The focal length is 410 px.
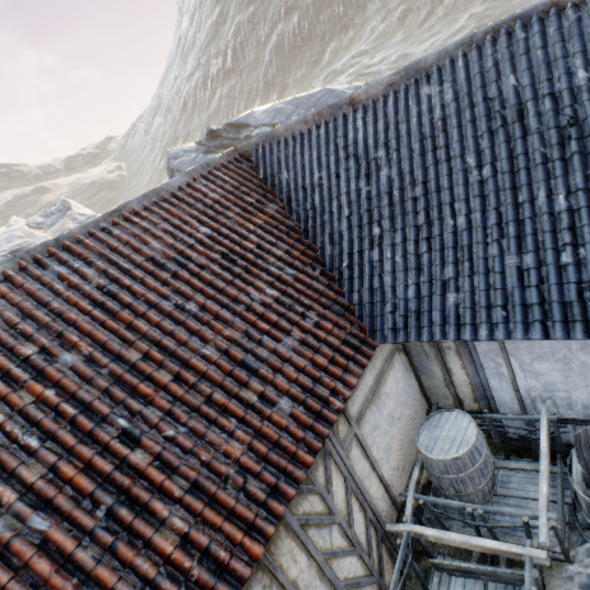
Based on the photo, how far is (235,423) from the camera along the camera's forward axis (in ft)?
15.1

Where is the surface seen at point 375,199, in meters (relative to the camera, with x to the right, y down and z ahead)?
(1.21, -1.44, 5.90)

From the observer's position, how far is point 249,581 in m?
3.97

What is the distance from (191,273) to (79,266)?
52.9 inches

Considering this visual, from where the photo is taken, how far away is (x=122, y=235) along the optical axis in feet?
19.8

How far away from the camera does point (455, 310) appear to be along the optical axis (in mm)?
4955

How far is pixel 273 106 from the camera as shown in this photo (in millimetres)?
23028

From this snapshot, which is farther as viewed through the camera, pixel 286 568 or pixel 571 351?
pixel 571 351

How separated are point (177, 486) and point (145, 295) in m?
2.36

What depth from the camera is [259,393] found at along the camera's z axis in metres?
4.86

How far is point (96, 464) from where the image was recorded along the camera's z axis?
13.4 feet

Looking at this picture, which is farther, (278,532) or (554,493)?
(554,493)

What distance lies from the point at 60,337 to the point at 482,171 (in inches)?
210

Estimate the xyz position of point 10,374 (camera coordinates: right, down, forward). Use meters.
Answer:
(-2.81, 0.77, 4.49)

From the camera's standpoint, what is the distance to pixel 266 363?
5.14m

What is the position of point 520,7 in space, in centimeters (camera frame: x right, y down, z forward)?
(2544, -3252, 4141)

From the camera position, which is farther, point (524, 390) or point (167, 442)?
point (524, 390)

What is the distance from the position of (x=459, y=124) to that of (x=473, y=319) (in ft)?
8.43

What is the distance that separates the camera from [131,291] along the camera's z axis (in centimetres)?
544

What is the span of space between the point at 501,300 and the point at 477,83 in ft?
9.26

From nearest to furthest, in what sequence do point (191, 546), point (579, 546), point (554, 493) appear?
point (191, 546)
point (579, 546)
point (554, 493)

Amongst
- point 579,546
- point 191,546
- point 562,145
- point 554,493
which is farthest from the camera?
point 554,493

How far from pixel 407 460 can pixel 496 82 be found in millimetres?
5505
